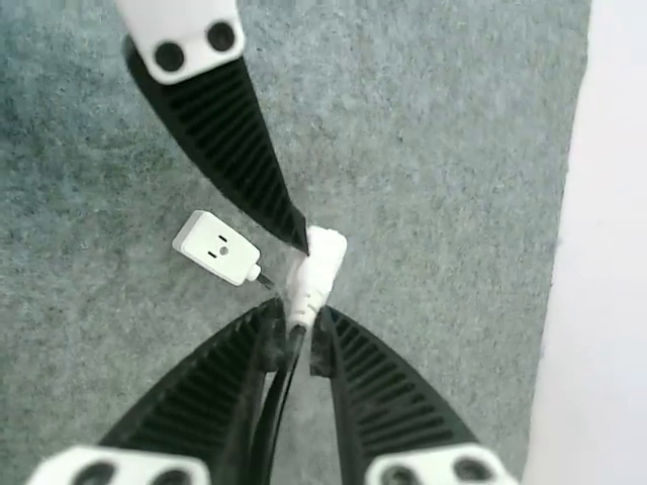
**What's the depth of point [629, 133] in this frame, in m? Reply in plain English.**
Depth: 0.433 m.

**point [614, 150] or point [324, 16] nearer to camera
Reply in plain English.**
Point [324, 16] is nearer the lens.

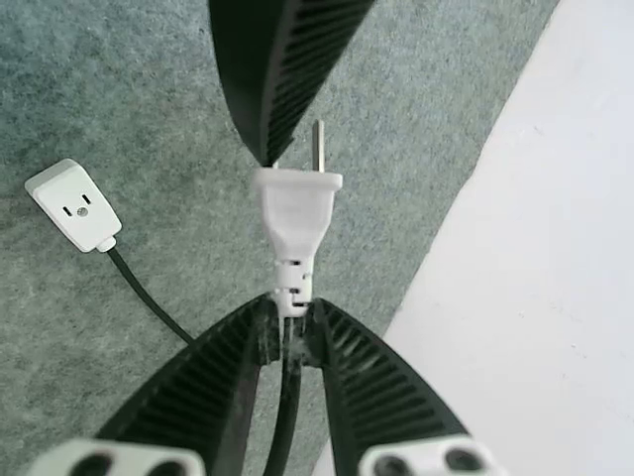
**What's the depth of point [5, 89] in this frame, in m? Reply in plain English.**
Depth: 0.231 m.

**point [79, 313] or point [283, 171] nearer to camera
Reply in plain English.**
Point [283, 171] is nearer the lens.

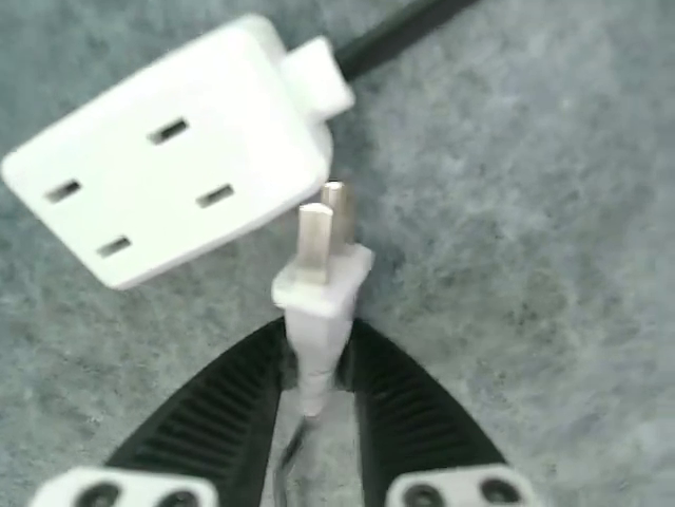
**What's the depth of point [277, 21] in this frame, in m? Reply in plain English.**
Depth: 0.080 m.

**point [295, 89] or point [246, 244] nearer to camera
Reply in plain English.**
Point [295, 89] is nearer the lens.

